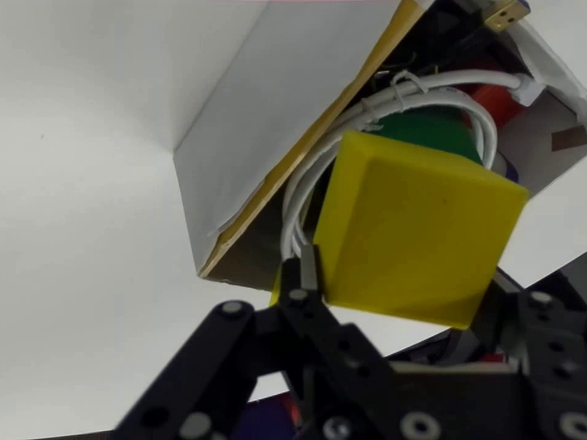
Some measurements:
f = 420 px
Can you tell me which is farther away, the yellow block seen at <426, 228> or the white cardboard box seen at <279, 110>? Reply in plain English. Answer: Depth comparison of the yellow block seen at <426, 228> and the white cardboard box seen at <279, 110>: the farther is the white cardboard box.
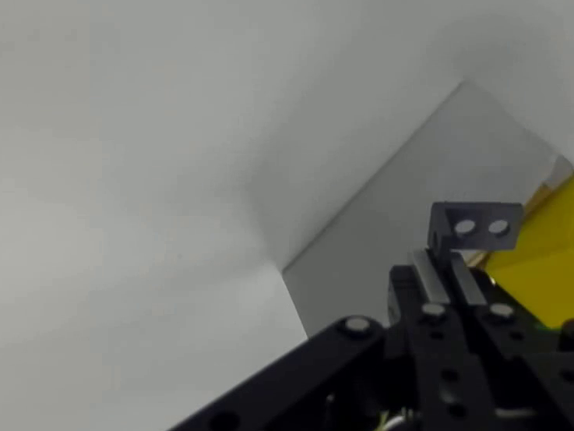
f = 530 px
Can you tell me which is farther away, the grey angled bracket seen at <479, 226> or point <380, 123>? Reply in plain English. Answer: Depth comparison of the grey angled bracket seen at <479, 226> and point <380, 123>: the farther is point <380, 123>.
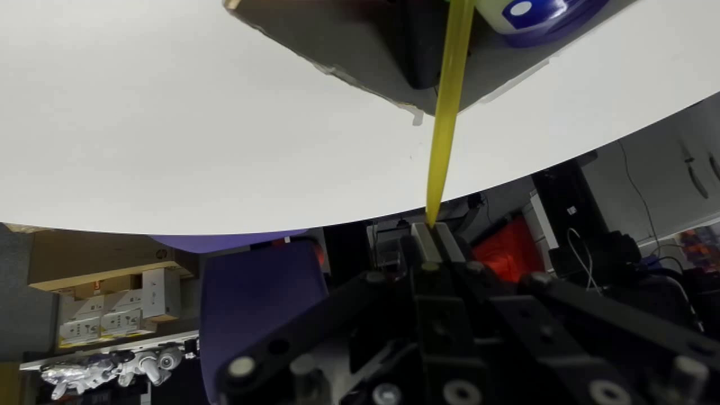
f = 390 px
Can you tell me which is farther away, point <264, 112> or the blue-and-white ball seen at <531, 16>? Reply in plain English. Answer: Depth comparison of point <264, 112> and the blue-and-white ball seen at <531, 16>: the farther is point <264, 112>.
